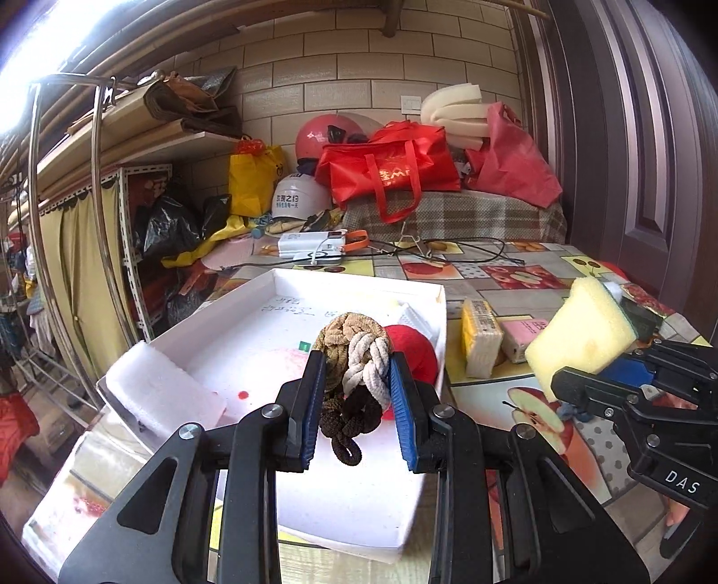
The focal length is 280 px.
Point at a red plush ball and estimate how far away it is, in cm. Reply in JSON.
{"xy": [414, 348], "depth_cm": 18.4}
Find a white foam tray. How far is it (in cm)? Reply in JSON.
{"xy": [359, 288], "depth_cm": 36.1}
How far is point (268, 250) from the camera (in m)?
0.624
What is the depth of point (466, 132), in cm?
73.0
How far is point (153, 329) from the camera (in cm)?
83.4
